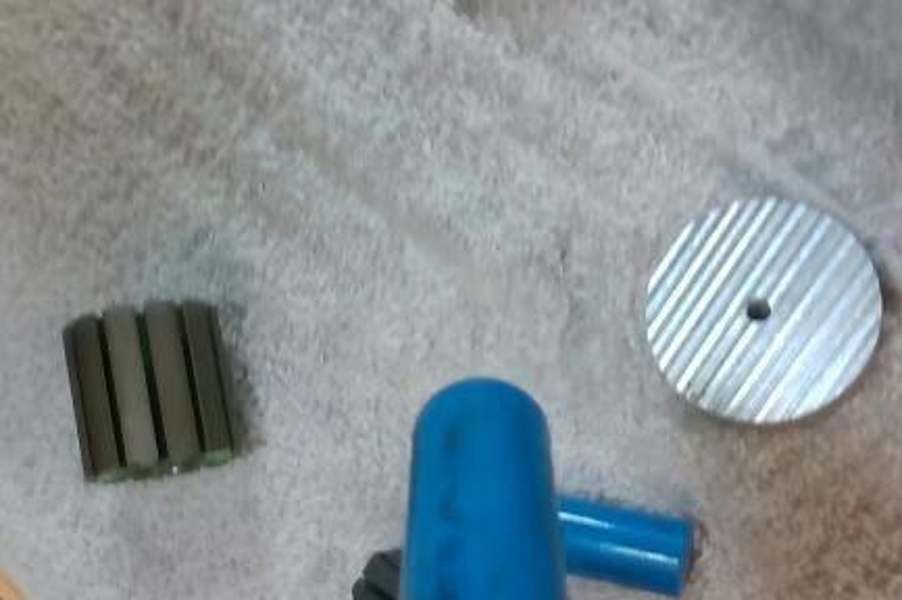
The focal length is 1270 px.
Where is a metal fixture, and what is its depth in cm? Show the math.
Position in the image: (763, 311)
Endpoints: (712, 414), (815, 209)
Span in pixels = √((815 - 712)² + (414 - 209)²) = 229 px
Physical span ≈ 4.9 cm
Distance = focal length × physical span / span in pixels = 1270 × 4.9 / 229 = 27.2 cm
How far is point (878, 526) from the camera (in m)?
0.29
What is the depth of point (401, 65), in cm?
33.7
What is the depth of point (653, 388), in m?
0.31
